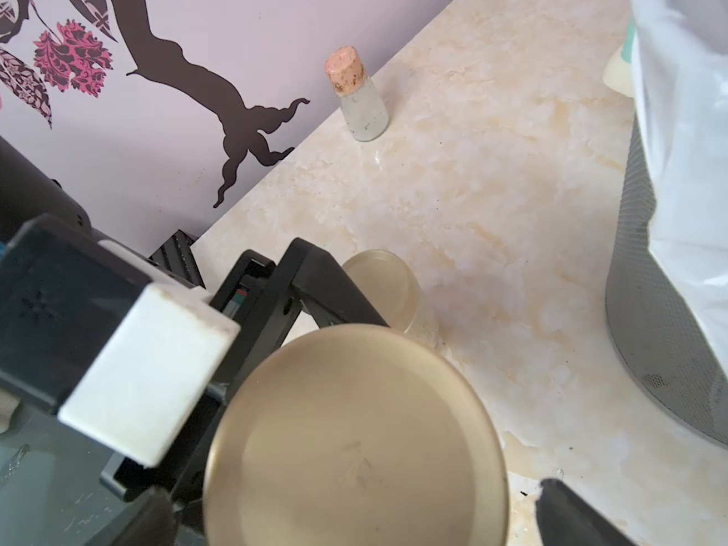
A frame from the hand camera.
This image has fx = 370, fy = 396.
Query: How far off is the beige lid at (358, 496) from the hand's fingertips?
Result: roughly 5 mm
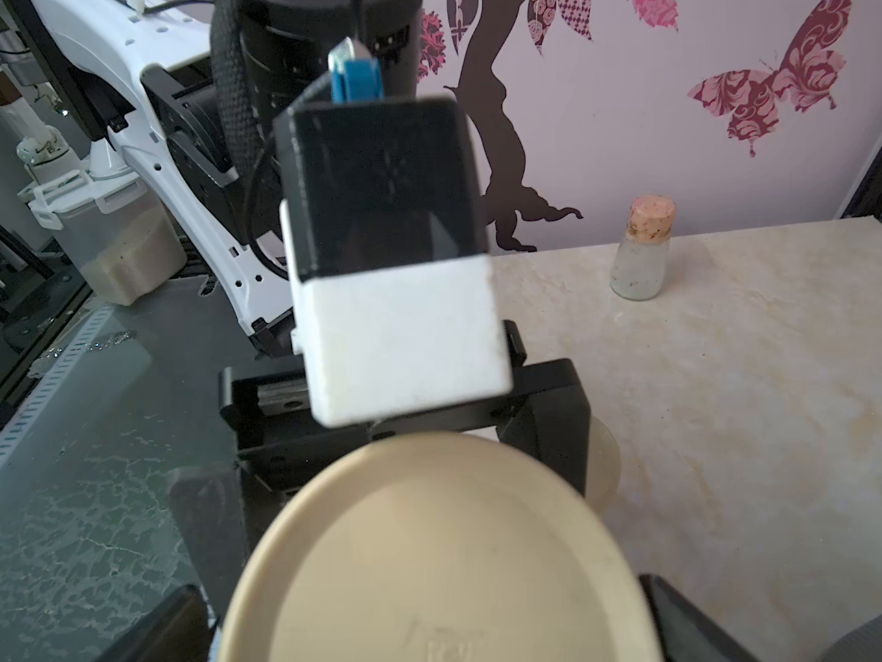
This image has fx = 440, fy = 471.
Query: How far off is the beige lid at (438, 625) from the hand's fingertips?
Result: roughly 14 mm
